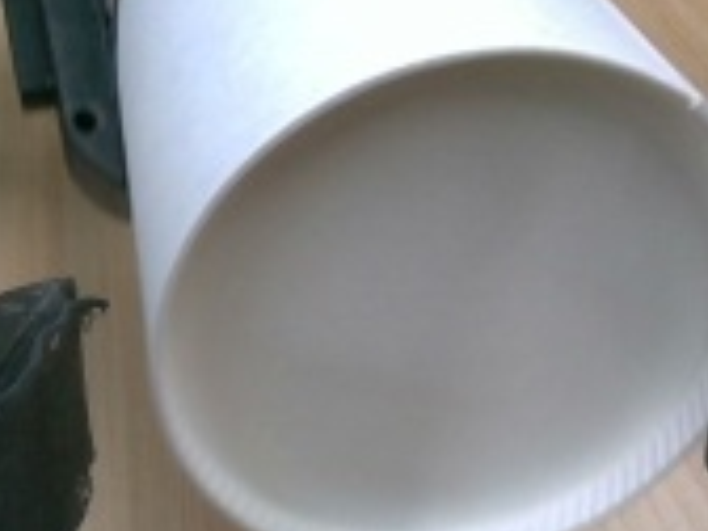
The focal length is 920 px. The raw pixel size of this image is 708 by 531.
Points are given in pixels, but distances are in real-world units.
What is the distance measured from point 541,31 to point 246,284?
35mm

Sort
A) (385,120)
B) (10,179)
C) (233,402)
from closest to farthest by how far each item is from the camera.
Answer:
(385,120) < (233,402) < (10,179)

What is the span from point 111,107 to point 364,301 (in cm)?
6.4

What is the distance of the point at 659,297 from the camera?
0.079 metres

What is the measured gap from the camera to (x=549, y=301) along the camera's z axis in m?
0.078

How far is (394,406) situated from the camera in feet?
0.308

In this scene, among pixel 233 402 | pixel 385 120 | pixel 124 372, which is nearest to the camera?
pixel 385 120

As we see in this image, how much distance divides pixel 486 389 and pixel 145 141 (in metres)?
0.043

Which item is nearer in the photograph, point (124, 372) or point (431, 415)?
point (431, 415)

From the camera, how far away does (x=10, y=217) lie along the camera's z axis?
0.338 m

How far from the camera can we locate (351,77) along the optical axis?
0.071m

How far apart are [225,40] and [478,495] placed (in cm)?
5.4

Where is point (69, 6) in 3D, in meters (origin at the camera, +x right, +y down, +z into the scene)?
(-0.041, -0.037, 0.130)

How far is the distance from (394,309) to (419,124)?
0.055 feet

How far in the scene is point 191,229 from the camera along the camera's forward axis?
7.8 centimetres

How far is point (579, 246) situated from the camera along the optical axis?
7.6 cm

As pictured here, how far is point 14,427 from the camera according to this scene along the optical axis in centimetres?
7.3

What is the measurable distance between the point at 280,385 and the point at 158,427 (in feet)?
0.598

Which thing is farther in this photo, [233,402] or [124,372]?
[124,372]

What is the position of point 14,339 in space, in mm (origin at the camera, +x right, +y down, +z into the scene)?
(-30, 6, 79)

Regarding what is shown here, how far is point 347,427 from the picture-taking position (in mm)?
94

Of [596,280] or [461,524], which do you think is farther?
[461,524]

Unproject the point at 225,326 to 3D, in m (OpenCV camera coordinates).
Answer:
(-0.012, 0.006, 0.086)
